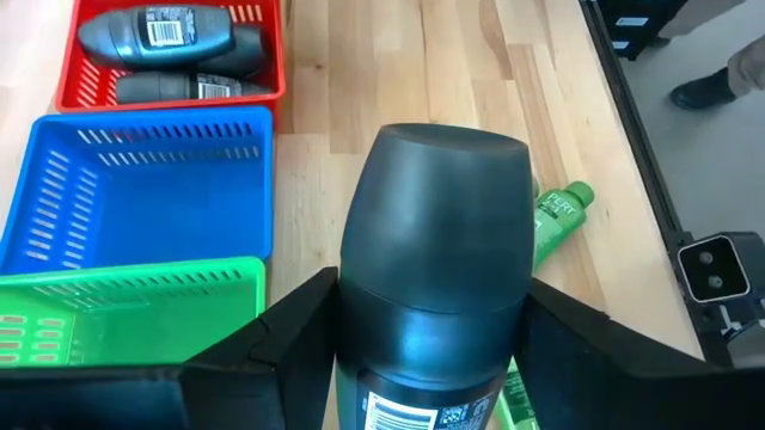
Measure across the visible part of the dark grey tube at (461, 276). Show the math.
True size ≈ 4.2 cm
Edges: (340, 275), (530, 278)
Apparent size = √((530 - 340)² + (278 - 275)²) = 190 px
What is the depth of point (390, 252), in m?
0.08
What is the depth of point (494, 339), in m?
0.08
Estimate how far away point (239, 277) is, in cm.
24.3
